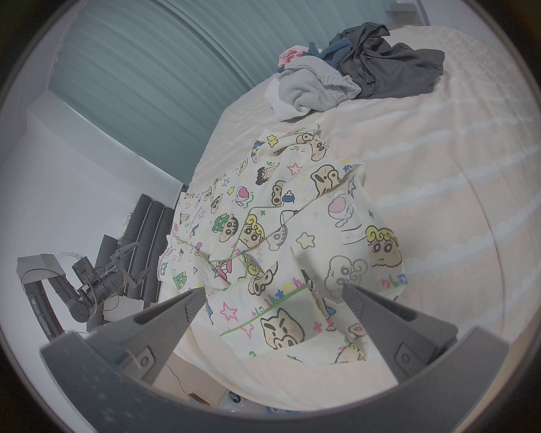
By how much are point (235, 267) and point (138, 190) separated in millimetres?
2016

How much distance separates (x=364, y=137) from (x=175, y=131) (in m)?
1.884

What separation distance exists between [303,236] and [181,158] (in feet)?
6.764

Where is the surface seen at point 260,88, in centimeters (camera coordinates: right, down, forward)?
(-6.2, -83.1, 75.3)

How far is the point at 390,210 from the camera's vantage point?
13.6cm

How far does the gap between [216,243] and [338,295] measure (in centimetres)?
21.4

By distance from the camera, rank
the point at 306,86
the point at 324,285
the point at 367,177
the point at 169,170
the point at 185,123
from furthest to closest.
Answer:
the point at 169,170, the point at 185,123, the point at 306,86, the point at 367,177, the point at 324,285

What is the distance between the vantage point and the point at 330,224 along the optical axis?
0.168 m

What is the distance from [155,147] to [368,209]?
2169mm

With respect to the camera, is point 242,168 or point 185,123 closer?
point 242,168

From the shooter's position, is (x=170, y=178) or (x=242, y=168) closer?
(x=242, y=168)

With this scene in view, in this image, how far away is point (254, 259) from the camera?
8.42 inches

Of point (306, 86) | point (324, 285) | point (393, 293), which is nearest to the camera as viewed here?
point (393, 293)

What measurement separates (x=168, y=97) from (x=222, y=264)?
1.741 m

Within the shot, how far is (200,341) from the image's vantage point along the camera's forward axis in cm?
19.0

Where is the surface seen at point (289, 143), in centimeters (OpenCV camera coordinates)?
(3.7, -13.7, 25.3)

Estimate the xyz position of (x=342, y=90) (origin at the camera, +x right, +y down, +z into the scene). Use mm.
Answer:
(159, -279, 238)

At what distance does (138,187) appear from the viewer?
1.408 metres

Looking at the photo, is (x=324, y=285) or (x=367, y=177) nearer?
(x=324, y=285)

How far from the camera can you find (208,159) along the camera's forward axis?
59.6cm

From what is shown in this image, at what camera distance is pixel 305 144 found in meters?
0.240

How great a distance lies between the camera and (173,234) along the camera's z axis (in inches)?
17.64

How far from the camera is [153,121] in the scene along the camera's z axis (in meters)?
1.150
